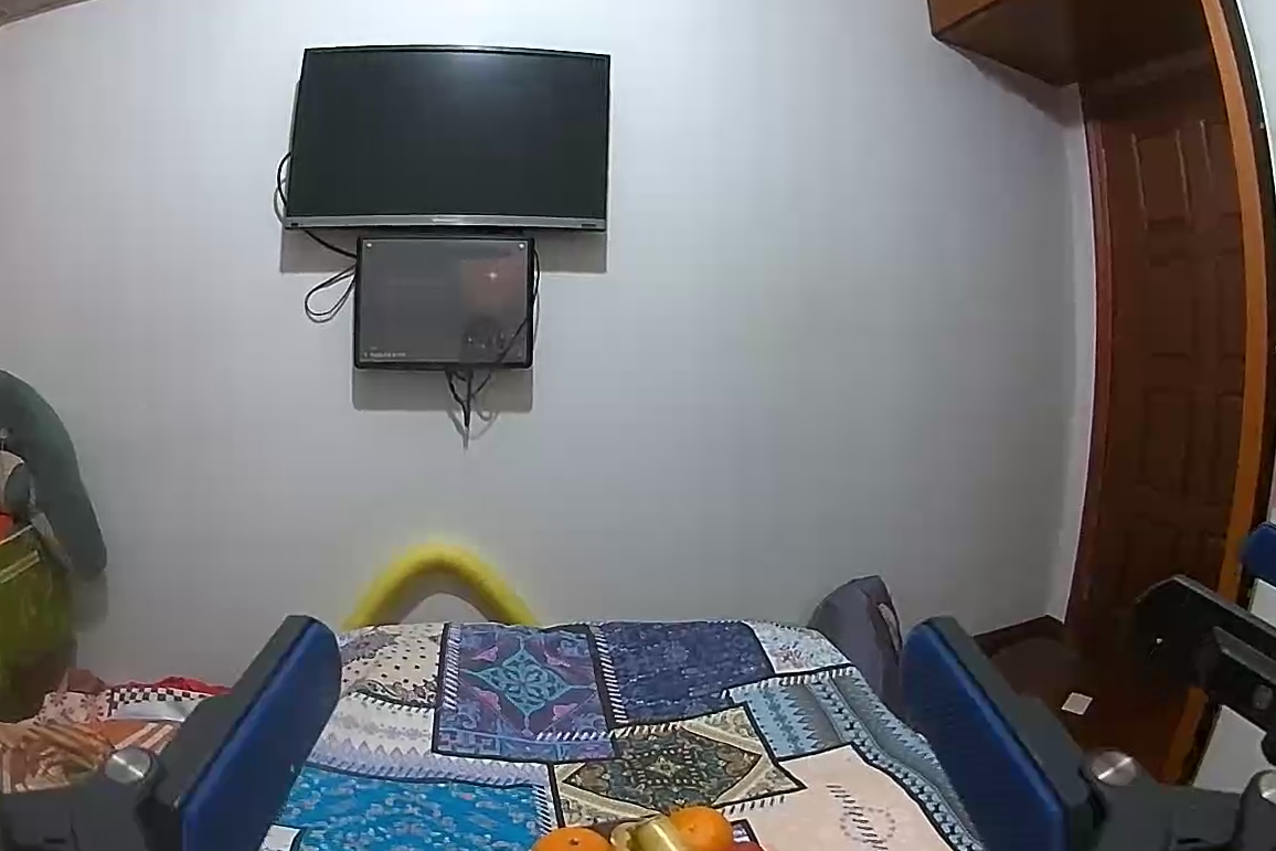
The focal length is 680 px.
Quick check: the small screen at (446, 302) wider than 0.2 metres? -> Yes
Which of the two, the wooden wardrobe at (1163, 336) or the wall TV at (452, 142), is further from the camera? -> The wooden wardrobe
